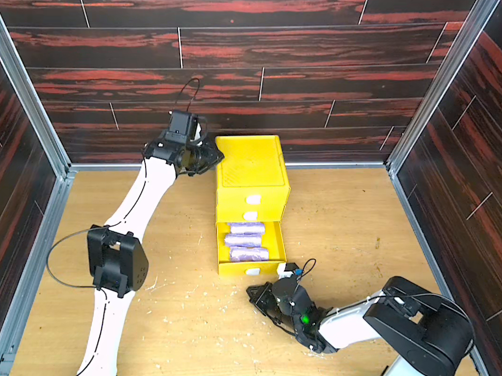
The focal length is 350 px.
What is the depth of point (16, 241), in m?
0.989
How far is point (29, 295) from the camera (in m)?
0.953
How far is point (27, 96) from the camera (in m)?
1.007
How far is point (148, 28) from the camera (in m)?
0.872
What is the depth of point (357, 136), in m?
1.172
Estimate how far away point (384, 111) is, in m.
1.090
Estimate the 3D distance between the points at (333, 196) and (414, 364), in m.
0.720
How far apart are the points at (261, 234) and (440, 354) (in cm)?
59.6
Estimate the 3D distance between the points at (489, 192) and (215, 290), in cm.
71.6
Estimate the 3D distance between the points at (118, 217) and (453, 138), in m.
0.921
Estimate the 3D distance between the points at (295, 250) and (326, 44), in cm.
57.3
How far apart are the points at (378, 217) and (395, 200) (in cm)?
9.8
